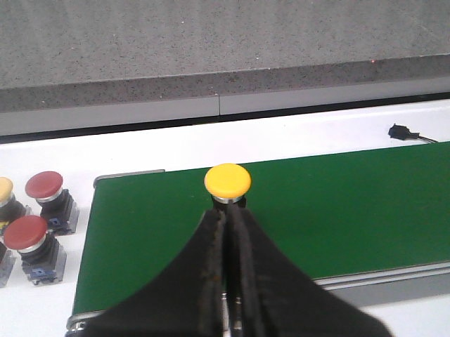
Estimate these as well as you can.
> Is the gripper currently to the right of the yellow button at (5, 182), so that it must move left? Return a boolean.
true
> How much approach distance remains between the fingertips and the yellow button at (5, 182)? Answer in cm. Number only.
25.2
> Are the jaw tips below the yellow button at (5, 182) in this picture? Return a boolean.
true
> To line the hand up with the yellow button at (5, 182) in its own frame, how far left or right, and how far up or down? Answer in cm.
left 23.6 / down 9.1
